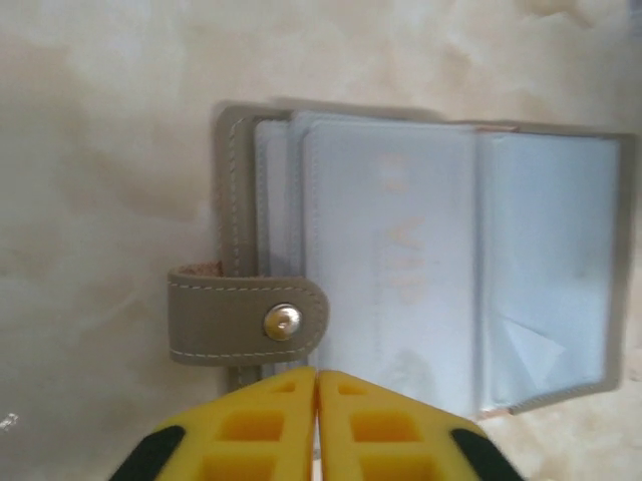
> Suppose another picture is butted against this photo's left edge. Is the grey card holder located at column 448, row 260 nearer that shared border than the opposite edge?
no
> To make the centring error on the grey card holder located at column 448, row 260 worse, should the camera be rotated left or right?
left
